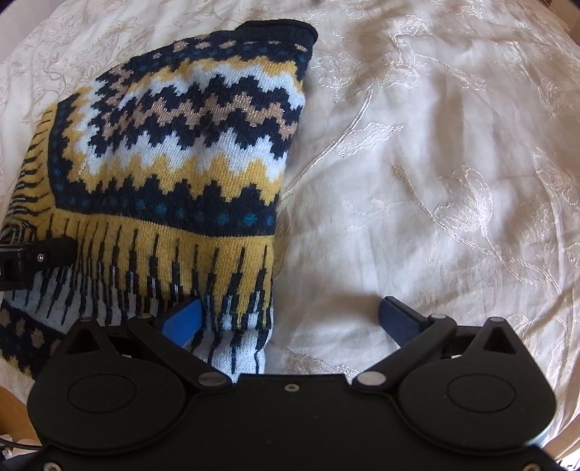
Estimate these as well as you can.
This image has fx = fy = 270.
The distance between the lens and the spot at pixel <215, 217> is 132mm.
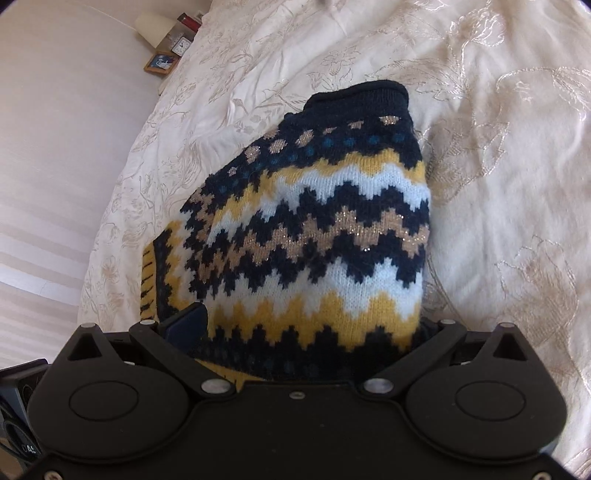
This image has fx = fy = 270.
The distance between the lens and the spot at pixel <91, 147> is 1025mm.
